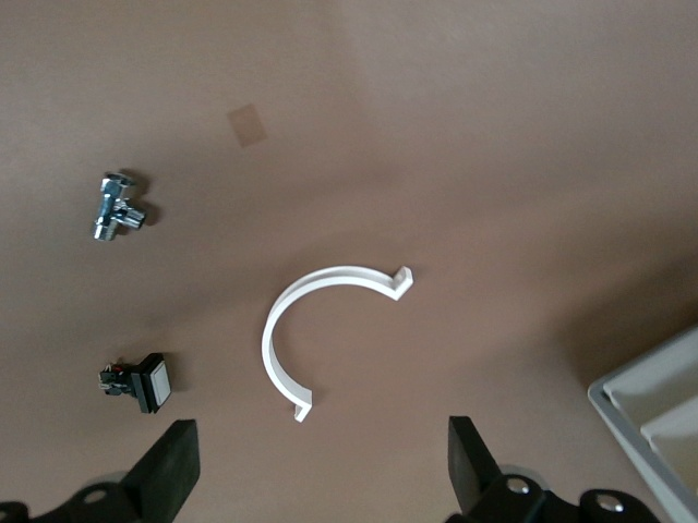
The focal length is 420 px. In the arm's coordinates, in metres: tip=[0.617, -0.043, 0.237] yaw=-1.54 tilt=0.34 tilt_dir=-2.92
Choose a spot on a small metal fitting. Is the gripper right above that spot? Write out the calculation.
Small metal fitting: pixel (113, 207)
Spot straight below the gripper: (321, 226)
Gap right in the picture ≈ -0.171 m
Gap up in the picture ≈ 0.029 m
Picture right, in the arm's axes = (cos(yaw), sin(yaw)) = (cos(-1.54), sin(-1.54)) = (0.031, -1.000)
Picture up, in the arm's axes = (-sin(yaw), cos(yaw)) = (1.000, 0.031)
Move = gap right * picture right + gap up * picture up = -0.171 * (0.031, -1.000) + 0.029 * (1.000, 0.031) = (0.024, 0.172) m
New position = tip + move = (0.617, -0.043) + (0.024, 0.172) = (0.641, 0.129) m
Distance to move = sqrt(0.024^2 + 0.172^2) = 0.174 m
Lined up (within 0.02 m)? 0.174 >= 0.02, so no
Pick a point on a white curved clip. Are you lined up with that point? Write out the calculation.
White curved clip: pixel (267, 344)
Spot straight below the gripper: (321, 226)
Gap right in the picture ≈ -0.057 m
Gap up in the picture ≈ -0.111 m
Picture right, in the arm's axes = (cos(yaw), sin(yaw)) = (cos(-1.54), sin(-1.54)) = (0.031, -1.000)
Picture up, in the arm's axes = (-sin(yaw), cos(yaw)) = (1.000, 0.031)
Move = gap right * picture right + gap up * picture up = -0.057 * (0.031, -1.000) + (-0.111) * (1.000, 0.031) = (-0.113, 0.054) m
New position = tip + move = (0.617, -0.043) + (-0.113, 0.054) = (0.504, 0.011) m
Distance to move = sqrt((-0.113)^2 + 0.054^2) = 0.125 m
Lined up (within 0.02 m)? 0.125 >= 0.02, so no
